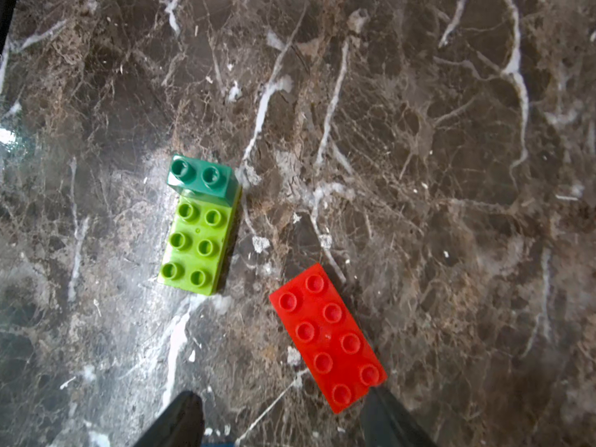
Operator: Pretend the robot grabs the red lego brick at x=330, y=341 and brings it to the lime-green brick at x=198, y=238. Does the gripper carry it left or right in the frame?
[A] left
[B] right
Robot: A
Operator: To be placed on the red lego brick at x=330, y=341, does the lime-green brick at x=198, y=238 have to go down or up in the frame?
[A] up
[B] down
Robot: B
Operator: Would a 6 cm gap between the fingers be wide enough for the red lego brick at x=330, y=341?
[A] Yes
[B] No
Robot: A
